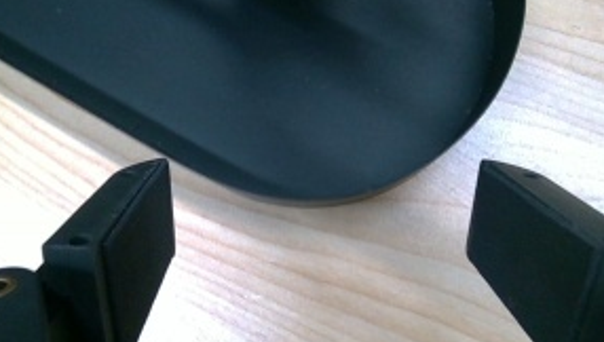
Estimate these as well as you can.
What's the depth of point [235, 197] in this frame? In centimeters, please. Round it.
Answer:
Approximately 19 centimeters
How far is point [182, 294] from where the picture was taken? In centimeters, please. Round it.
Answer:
Approximately 18 centimeters
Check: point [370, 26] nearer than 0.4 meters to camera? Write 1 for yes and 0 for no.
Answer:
1
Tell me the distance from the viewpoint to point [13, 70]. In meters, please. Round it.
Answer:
Approximately 0.20 meters
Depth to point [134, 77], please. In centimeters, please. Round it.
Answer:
Approximately 20 centimeters
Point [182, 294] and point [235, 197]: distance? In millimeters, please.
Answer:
Approximately 44 millimeters
